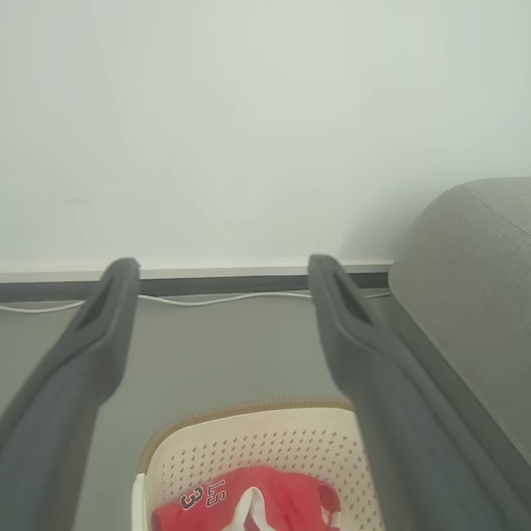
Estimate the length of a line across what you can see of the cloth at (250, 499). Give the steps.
True size ≈ 20.0 cm
Endpoints: (178, 499), (338, 499)
Size in the image = 338 - 178 = 160 px
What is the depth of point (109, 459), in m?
0.570
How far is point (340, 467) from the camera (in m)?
0.536
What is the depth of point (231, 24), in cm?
60.3
